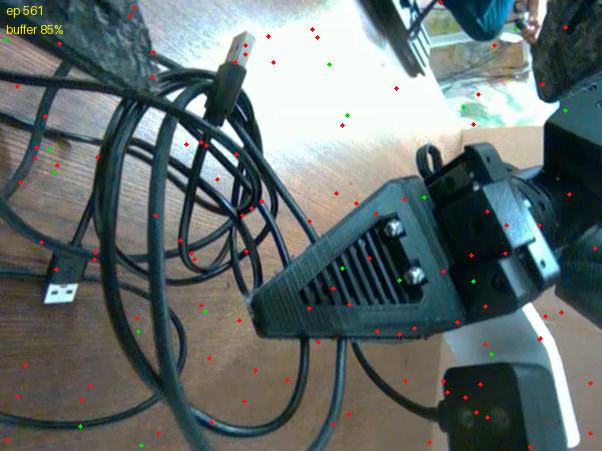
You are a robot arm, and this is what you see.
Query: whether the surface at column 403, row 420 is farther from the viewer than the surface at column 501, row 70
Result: nope
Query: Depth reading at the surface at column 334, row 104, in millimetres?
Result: About 417 mm.
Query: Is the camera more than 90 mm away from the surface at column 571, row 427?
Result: yep
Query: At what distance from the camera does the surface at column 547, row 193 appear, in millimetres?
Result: It's 203 mm away.
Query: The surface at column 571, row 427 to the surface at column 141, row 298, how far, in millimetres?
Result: Close to 224 mm.
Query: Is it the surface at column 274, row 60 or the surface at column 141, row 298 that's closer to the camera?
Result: Should be the surface at column 141, row 298.
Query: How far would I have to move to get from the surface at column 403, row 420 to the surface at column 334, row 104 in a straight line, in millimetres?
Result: Just about 518 mm.
